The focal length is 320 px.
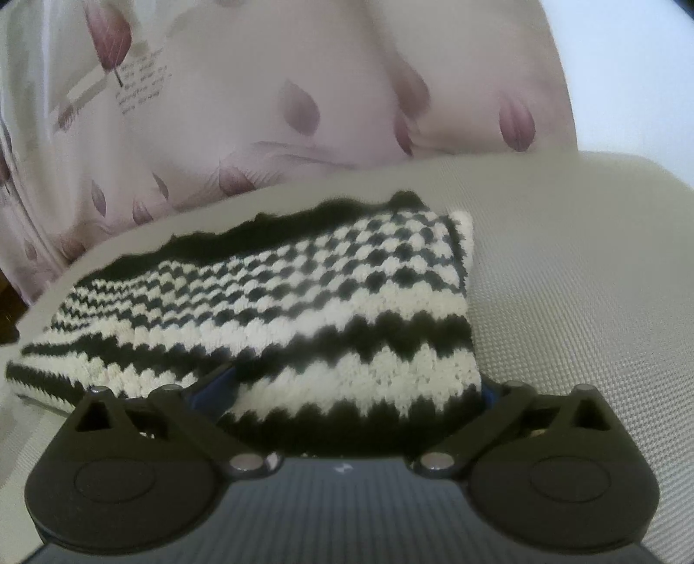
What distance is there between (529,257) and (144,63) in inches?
22.23

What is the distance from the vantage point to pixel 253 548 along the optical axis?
0.036 metres

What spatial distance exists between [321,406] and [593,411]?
0.316ft

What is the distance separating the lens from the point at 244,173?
491 millimetres

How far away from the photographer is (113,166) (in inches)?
20.50

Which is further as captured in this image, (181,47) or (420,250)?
(181,47)

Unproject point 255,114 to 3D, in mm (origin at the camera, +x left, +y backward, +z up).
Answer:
(127, -429, 265)

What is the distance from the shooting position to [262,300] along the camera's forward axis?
17.2cm

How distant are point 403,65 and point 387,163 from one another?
0.145 m

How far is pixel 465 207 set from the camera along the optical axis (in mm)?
282

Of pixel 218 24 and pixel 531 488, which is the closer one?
pixel 531 488

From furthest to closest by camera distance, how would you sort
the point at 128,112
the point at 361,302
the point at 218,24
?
the point at 128,112
the point at 218,24
the point at 361,302

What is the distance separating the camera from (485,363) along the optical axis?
14.7cm

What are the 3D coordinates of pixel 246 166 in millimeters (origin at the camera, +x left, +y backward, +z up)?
(150, -483, 199)

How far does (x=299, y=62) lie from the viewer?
371 millimetres

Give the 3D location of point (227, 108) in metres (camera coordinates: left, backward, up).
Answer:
(0.172, -0.423, 0.279)

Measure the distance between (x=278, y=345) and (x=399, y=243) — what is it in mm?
91

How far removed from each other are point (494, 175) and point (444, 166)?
0.072 metres

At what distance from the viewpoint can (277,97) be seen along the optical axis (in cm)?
41.0

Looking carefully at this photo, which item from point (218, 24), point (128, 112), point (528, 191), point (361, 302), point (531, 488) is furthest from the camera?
point (128, 112)

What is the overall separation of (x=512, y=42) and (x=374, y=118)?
0.232 meters

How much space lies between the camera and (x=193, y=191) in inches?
20.26

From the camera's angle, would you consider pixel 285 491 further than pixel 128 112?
No
